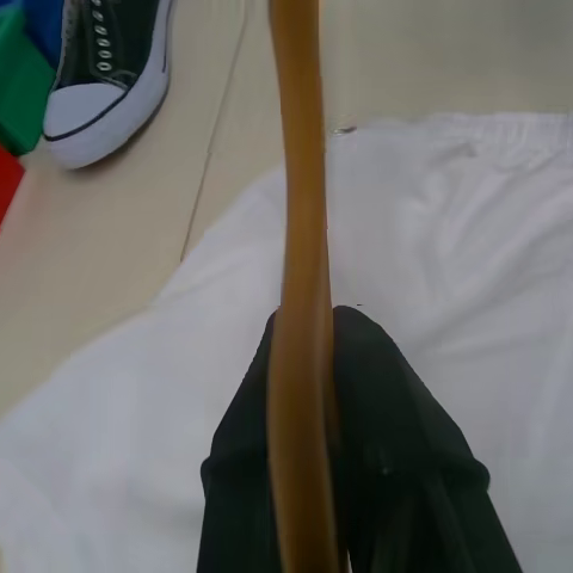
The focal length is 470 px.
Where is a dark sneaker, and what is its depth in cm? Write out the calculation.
Location: (111, 82)
Edge pixels: (56, 80), (167, 86)
Apparent size = √((167 - 56)² + (86 - 80)²) = 111 px
Real size ≈ 8.8 cm
Depth = focal length · real size / apparent size = 470 · 8.8 / 111 = 37.3 cm
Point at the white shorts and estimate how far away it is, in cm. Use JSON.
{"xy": [497, 239], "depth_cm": 21.3}
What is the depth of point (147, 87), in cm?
38.4
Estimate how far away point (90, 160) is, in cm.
36.9
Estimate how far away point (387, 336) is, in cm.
7.4
